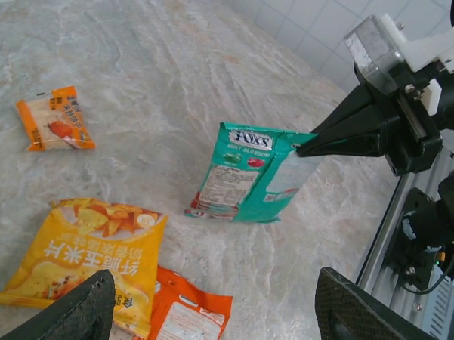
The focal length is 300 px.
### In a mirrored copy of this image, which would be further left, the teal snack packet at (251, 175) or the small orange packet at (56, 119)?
The teal snack packet

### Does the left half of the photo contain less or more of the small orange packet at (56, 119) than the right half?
More

